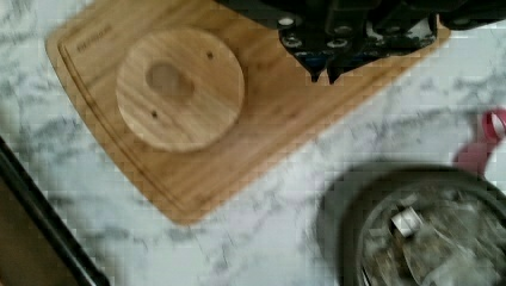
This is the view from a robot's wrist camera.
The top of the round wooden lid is 11.1 centimeters above the countertop.
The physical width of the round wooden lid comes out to 13.9 centimeters.
